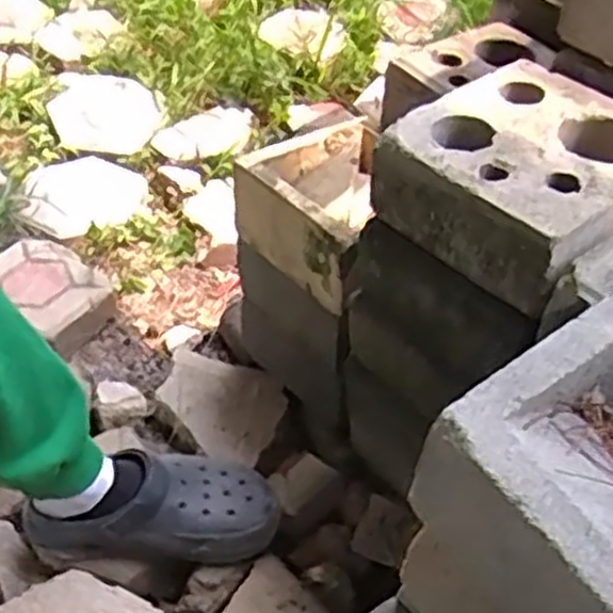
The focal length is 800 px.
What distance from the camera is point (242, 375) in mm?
1073

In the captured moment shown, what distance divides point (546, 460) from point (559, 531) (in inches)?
1.36

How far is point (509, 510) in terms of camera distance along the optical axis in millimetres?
329

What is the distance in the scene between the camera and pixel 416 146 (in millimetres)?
658

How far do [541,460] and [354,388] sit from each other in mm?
548

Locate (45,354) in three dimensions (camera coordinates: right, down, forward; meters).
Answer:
(-0.229, 0.043, 0.719)

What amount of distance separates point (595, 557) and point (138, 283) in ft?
3.295

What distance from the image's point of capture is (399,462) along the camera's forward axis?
2.946 ft

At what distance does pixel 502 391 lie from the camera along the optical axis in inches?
13.99

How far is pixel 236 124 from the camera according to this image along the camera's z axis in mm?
1471

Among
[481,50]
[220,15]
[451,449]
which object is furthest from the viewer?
[220,15]

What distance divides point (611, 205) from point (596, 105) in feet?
0.467

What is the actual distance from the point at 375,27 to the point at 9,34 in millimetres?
722

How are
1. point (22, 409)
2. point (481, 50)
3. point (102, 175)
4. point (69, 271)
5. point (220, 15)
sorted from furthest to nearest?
1. point (220, 15)
2. point (102, 175)
3. point (69, 271)
4. point (481, 50)
5. point (22, 409)

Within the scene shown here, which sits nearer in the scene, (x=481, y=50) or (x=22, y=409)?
(x=22, y=409)

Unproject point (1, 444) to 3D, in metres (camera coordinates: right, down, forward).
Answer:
(-0.259, 0.117, 0.693)

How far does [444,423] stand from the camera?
350 millimetres

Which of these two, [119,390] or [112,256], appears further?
[112,256]

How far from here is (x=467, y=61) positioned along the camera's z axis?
0.933m

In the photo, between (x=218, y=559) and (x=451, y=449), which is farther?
(x=218, y=559)

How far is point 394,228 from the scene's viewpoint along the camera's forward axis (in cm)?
71.8

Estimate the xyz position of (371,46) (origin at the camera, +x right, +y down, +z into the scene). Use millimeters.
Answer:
(132, -523, 1636)

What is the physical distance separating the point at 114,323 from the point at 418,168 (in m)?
0.660
